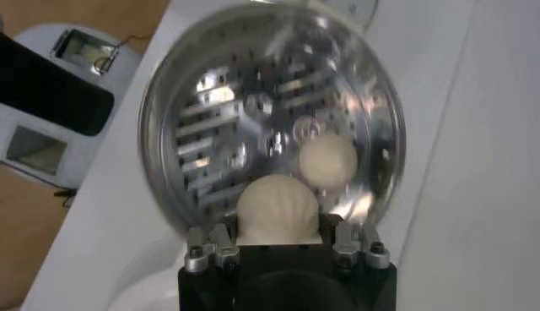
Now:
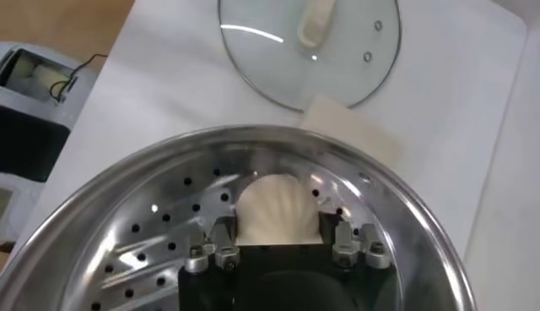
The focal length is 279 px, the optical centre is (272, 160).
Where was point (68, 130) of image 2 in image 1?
[113, 95]
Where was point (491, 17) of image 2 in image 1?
out of view
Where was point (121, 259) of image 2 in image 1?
[198, 98]
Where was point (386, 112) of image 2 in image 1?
hidden
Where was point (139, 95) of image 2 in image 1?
hidden
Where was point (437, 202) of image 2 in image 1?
[407, 118]
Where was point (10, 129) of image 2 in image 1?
[70, 89]
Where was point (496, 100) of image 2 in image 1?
[453, 45]
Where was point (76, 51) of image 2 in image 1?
[112, 35]
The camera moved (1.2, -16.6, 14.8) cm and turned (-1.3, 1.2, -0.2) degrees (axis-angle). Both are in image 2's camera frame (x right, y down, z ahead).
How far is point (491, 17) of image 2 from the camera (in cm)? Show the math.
Match in image 1: out of view, so can't triangulate
Estimated depth ≈ 47.9 cm
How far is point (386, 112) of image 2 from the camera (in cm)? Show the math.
Match in image 1: hidden, so can't triangulate
Estimated depth ≈ 43.1 cm
